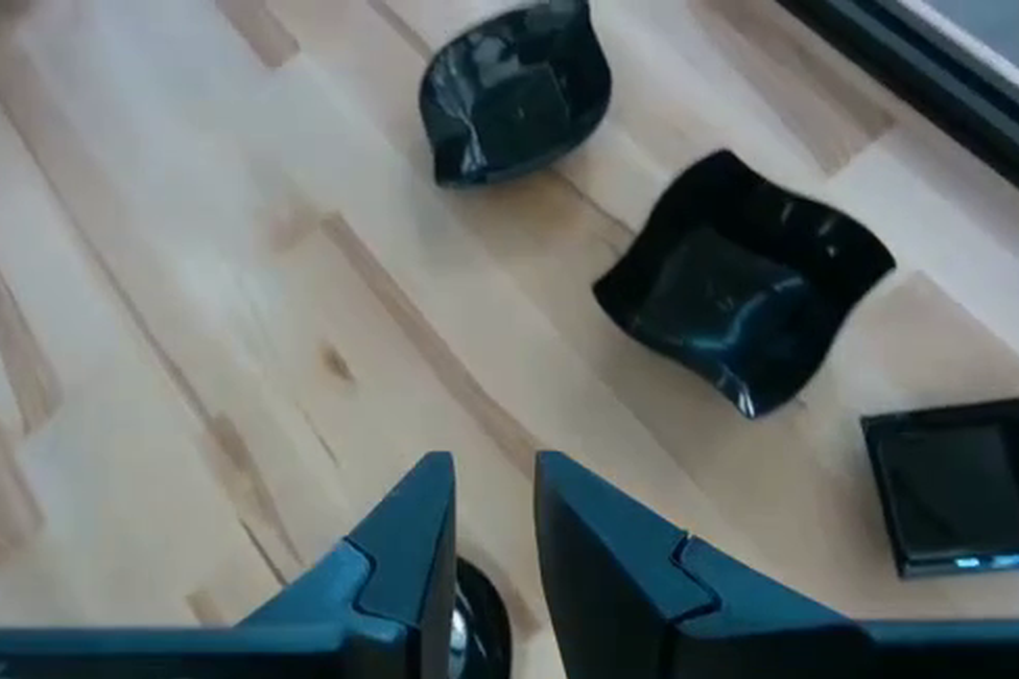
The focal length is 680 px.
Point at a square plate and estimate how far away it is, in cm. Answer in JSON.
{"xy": [972, 481], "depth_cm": 25.8}
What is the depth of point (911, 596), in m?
0.262
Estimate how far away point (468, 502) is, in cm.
30.9
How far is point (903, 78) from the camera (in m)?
0.297
